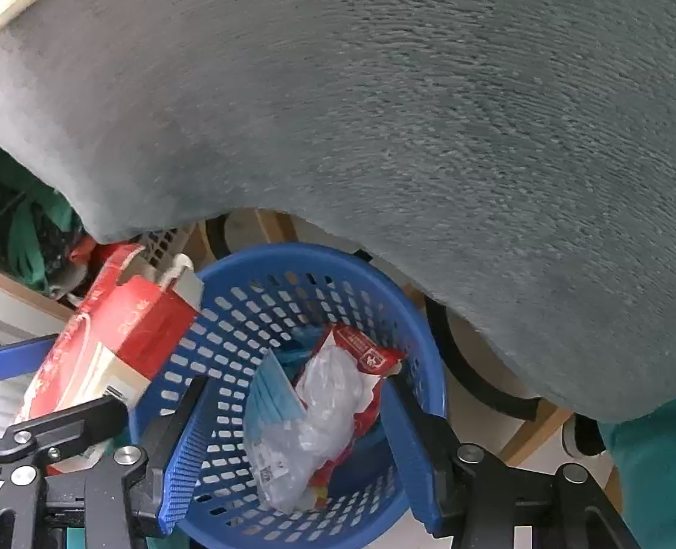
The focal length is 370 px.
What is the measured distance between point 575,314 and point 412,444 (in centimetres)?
7.9

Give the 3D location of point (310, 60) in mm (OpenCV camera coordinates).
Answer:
(-6, -60, 91)

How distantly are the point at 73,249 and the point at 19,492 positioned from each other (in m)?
0.577

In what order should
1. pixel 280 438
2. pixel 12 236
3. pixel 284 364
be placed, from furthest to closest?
pixel 12 236
pixel 284 364
pixel 280 438

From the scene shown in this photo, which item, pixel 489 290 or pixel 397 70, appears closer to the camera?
pixel 397 70

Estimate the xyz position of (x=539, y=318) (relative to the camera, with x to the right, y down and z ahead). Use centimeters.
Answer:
(8.2, 1.7, 13.5)

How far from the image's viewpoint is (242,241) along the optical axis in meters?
0.643

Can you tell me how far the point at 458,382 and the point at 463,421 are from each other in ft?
0.206

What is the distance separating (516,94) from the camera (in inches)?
2.76

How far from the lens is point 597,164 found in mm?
68

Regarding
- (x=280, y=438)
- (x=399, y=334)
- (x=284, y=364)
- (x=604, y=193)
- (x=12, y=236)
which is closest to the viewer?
(x=604, y=193)

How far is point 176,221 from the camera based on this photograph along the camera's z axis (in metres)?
0.257

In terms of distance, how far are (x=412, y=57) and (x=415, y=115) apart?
0.021 meters

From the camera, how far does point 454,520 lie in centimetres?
6.3

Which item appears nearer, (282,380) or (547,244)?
(547,244)

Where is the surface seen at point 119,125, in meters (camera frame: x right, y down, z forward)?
(-0.106, -0.075, 0.151)

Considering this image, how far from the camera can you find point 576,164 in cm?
7.3

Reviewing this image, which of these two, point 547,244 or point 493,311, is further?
point 493,311

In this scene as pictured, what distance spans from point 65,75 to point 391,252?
0.598ft

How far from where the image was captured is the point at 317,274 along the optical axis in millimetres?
303

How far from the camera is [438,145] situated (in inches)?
4.01

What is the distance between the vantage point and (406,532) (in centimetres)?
50.9

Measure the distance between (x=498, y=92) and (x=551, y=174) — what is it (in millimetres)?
26
